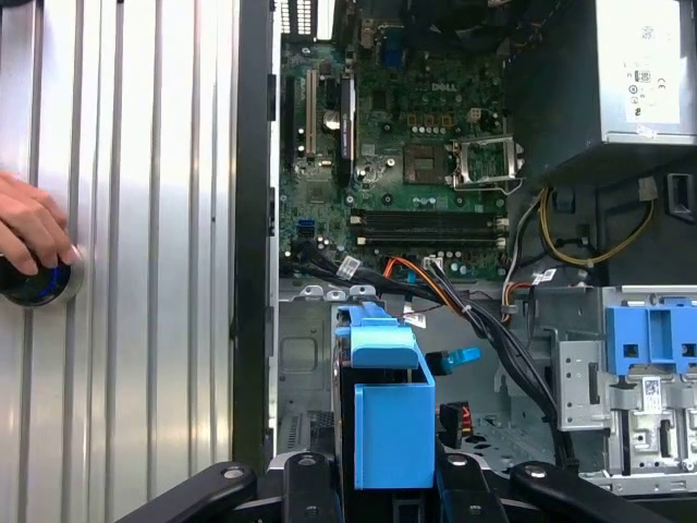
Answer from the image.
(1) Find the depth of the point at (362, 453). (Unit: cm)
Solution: 11.0 centimetres
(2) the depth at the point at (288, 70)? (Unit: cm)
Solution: 44.0 centimetres
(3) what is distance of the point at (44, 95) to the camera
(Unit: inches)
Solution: 17.3 inches
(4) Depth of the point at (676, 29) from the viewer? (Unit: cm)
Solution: 32.1 centimetres
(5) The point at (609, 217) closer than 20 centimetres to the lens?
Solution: Nope
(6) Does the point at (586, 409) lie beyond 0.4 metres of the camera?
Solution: Nope
